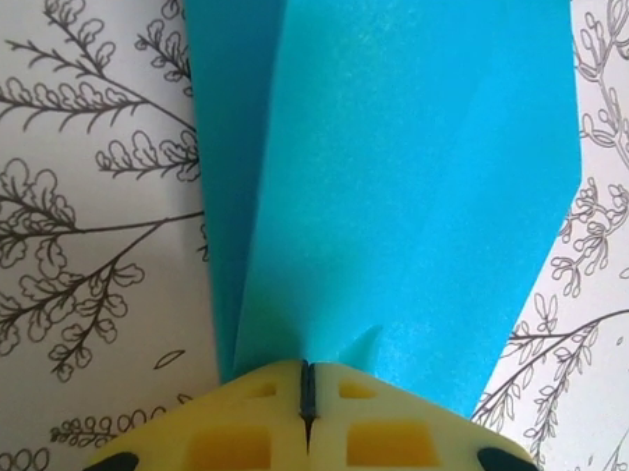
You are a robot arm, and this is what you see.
What direction, left or right, puts the gripper in line with the teal paper sheet at (410, 191)?
Answer:
Right.
Camera frame question: should the TCP go up or down to point at the teal paper sheet at (410, 191)?
Answer:
Up.
In the approach direction, what's the distance between the fingertips and the teal paper sheet at (410, 191)?
Answer:
0.9 inches.
